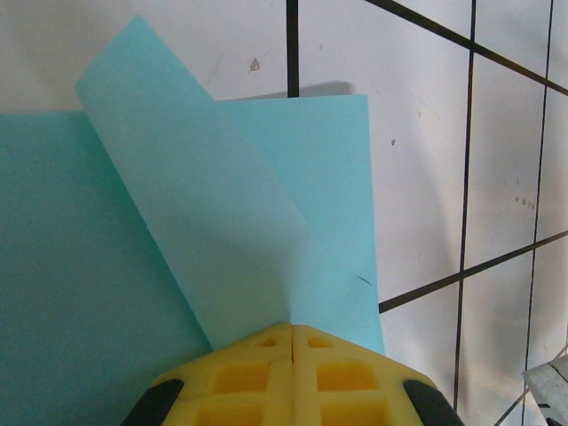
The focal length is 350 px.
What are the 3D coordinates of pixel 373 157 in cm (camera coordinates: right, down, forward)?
(2.9, -1.8, 11.3)

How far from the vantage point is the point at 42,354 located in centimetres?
6.1

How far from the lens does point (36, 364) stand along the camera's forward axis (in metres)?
0.060

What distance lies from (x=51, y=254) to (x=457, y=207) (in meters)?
0.147

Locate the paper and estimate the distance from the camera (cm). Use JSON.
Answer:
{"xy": [106, 266], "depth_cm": 6.6}

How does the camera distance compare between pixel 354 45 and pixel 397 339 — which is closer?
pixel 354 45

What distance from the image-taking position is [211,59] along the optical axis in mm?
76

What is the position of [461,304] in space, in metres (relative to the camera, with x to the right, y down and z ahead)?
(0.083, 0.042, 0.162)

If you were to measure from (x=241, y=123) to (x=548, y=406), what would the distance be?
135mm

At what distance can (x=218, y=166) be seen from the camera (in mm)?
76

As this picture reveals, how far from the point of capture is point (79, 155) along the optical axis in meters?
0.062

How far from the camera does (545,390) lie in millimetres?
117

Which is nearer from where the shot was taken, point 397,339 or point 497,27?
point 397,339

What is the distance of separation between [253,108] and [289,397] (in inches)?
2.40

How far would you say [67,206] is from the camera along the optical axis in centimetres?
6.1

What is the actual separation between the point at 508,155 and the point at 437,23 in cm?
8.9

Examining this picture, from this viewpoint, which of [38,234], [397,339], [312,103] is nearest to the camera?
[38,234]

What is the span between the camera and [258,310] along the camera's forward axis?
0.085 meters
